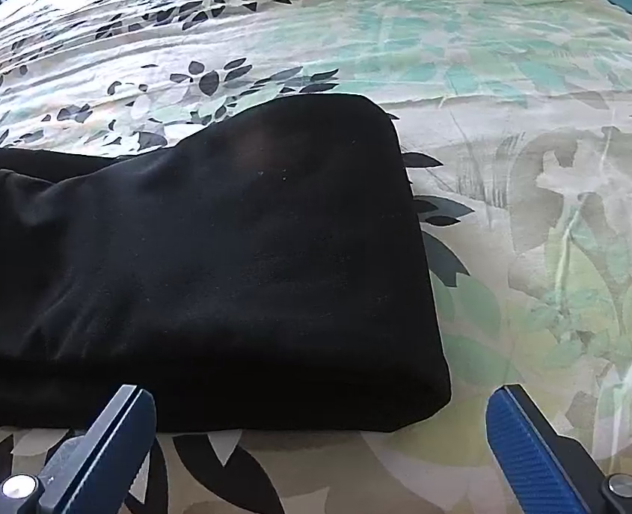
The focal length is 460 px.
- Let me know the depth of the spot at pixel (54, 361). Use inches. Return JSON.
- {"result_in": 6.9}
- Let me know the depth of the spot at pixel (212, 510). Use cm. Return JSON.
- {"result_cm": 15.7}
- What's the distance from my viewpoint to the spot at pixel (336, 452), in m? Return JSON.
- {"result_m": 0.168}
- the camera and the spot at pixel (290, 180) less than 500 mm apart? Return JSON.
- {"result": true}
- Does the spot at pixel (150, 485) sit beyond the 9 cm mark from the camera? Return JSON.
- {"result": true}
